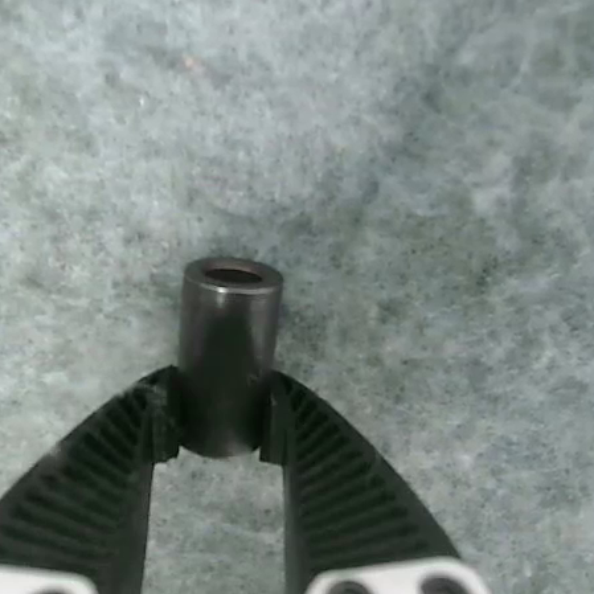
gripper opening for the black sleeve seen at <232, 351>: 0.7 inches
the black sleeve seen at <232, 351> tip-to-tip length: 1.5 inches
